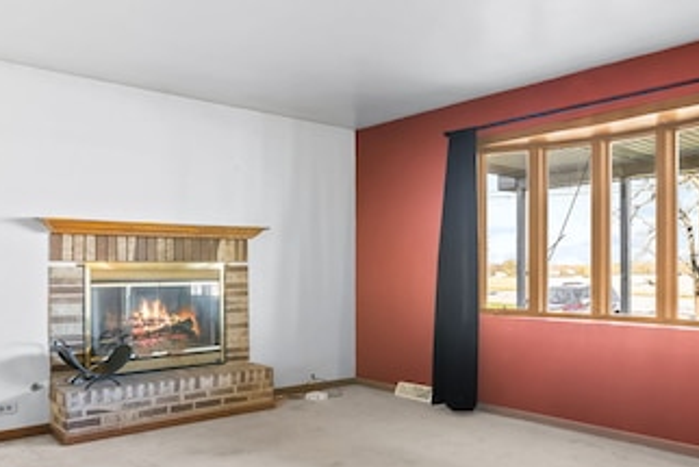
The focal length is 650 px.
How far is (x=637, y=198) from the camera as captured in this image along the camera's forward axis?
435 cm

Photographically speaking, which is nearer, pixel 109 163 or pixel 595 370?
pixel 595 370

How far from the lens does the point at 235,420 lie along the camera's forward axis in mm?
5184

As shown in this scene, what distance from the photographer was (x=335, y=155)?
6614mm

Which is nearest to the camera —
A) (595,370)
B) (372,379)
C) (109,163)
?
(595,370)

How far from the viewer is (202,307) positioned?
577cm

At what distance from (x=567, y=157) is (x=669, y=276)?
129 cm

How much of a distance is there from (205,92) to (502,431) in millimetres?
3551

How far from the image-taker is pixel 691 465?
11.4ft

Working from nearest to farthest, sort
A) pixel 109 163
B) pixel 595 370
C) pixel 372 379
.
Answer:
pixel 595 370, pixel 109 163, pixel 372 379

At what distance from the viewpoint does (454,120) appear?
5.63 meters

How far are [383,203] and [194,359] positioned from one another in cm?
220

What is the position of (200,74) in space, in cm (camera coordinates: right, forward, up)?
(-103, 513, 114)

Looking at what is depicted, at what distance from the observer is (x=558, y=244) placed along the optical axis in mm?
4863

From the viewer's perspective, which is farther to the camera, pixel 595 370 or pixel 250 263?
pixel 250 263

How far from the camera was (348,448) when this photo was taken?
4.20 m

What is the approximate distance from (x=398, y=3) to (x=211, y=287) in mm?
3151

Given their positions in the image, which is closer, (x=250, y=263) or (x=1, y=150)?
(x=1, y=150)

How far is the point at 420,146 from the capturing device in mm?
5983

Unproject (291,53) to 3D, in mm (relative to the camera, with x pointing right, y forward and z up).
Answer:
(-339, 4502, 1172)

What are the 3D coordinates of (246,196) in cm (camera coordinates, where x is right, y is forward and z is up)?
(-86, 608, 31)

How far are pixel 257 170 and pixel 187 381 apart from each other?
1.97 metres

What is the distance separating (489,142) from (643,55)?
58.9 inches
